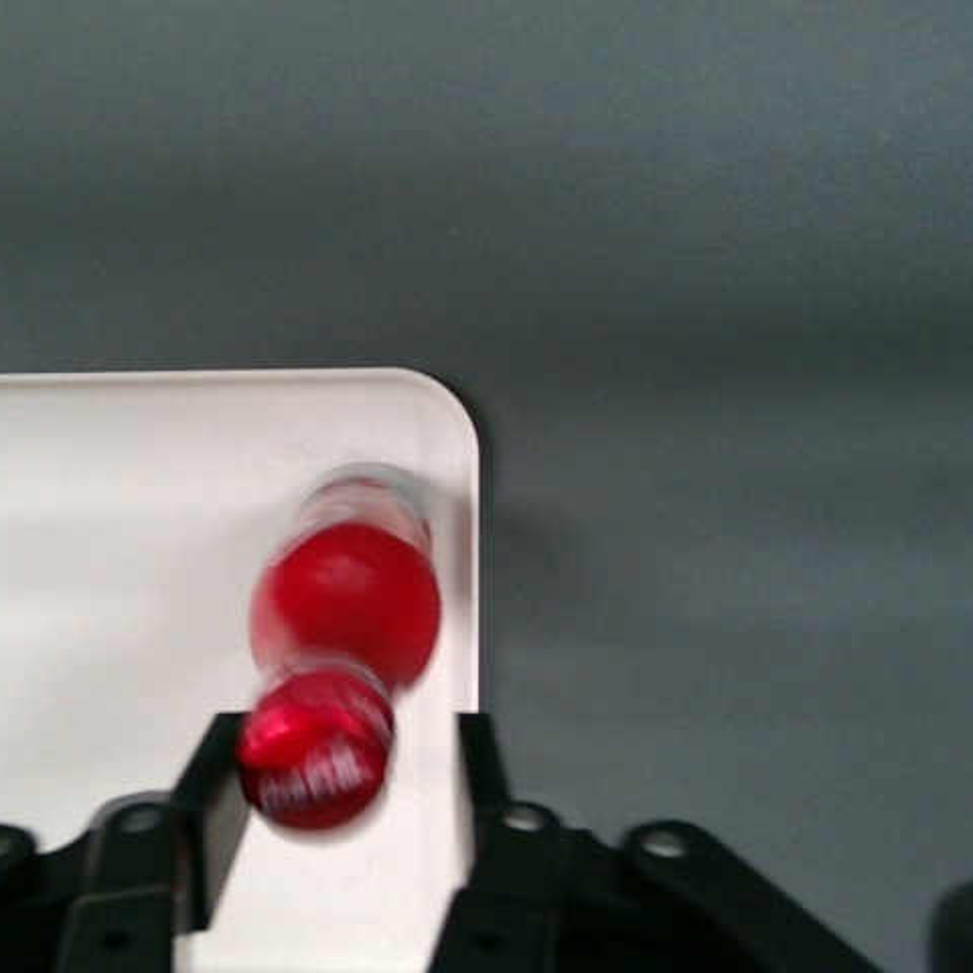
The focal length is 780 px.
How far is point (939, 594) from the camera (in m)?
0.31
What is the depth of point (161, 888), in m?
0.09
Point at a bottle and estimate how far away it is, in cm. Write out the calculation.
Location: (341, 609)
Opposite edges: (250, 639), (431, 656)
Span in the image = √((431 - 250)² + (656 - 639)²) = 182 px
Physical span ≈ 4.4 cm
Depth = focal length · physical span / span in the image = 780 · 4.4 / 182 = 18.9 cm
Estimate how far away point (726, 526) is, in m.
0.31
